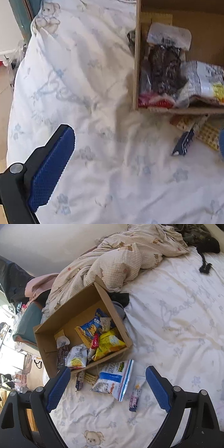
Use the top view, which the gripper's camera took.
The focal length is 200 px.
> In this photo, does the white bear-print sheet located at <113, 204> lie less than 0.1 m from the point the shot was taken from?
no
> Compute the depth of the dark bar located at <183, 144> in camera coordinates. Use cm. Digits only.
26.3
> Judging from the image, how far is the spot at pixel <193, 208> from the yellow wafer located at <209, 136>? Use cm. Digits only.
11.3
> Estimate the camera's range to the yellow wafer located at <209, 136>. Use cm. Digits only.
27.0
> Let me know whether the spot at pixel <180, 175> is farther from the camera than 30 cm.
no
